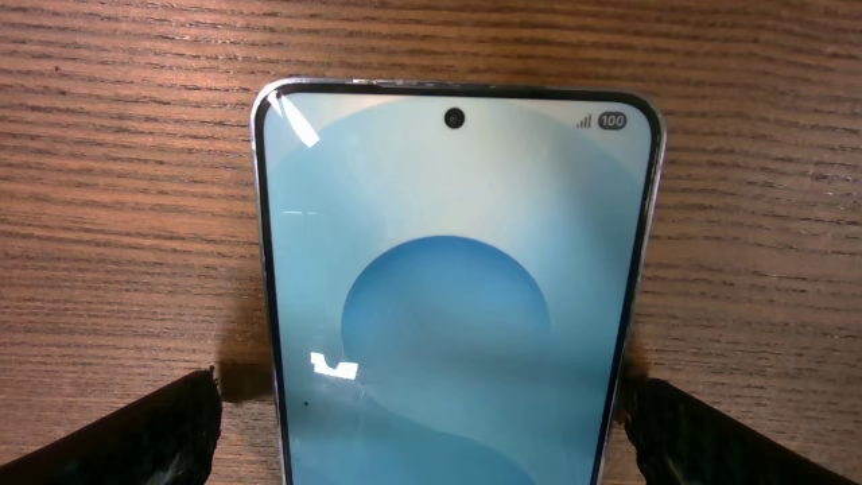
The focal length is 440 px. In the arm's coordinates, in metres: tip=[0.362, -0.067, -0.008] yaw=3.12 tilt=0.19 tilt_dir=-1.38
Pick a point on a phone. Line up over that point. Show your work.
Phone: at (451, 256)
Going straight down, the gripper lands at: (427, 398)
Error right in the image ~ 0.004 m
Error up in the image ~ 0.034 m
Image right, in the arm's axes = (cos(yaw), sin(yaw)) = (cos(3.12), sin(3.12)) = (-1.000, 0.022)
Image up, in the arm's axes = (-sin(yaw), cos(yaw)) = (-0.022, -1.000)
Move = error right * image right + error up * image up = 0.004 * (-1.000, 0.022) + 0.034 * (-0.022, -1.000) = (-0.005, -0.034) m
New position = tip + move = (0.362, -0.067) + (-0.005, -0.034) = (0.357, -0.101) m
Distance to move = sqrt((-0.005)**2 + (-0.034)**2) = 0.034 m
Lined up to begin with (within 0.02 m)? 0.034 >= 0.02, so no
